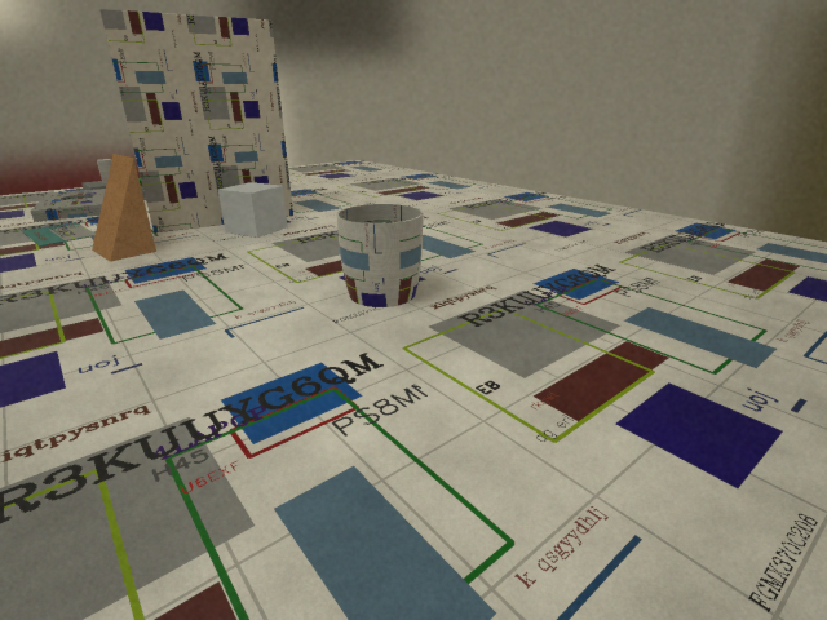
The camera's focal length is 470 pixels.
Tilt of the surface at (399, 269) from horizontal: 85°
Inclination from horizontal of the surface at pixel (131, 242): 90°
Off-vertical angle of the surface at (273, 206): 0°
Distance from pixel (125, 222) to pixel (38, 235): 17 centimetres
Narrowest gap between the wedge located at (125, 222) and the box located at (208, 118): 3 centimetres
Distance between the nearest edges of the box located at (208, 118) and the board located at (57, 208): 10 centimetres
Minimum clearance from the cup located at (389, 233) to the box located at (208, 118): 26 centimetres
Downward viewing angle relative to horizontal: 25°
